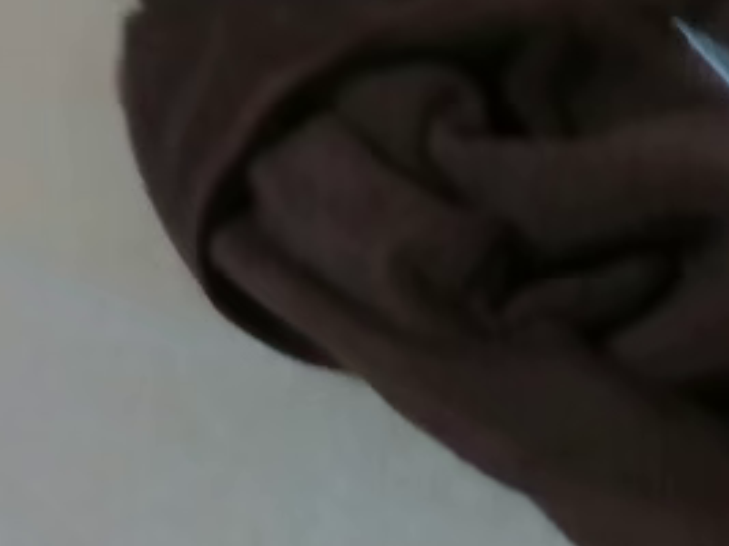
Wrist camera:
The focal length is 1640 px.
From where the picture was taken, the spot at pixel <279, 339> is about 12.7 in away.
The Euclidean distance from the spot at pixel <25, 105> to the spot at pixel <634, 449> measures 5.7 in.
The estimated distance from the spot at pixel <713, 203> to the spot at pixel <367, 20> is 2.9 in.
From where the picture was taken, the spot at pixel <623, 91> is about 12.2 in away.
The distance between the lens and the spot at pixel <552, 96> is 12.2 in.
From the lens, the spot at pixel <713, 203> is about 11.0 in away.
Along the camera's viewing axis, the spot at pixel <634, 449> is 11.4 in out.
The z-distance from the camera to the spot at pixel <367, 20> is 12.1 in.
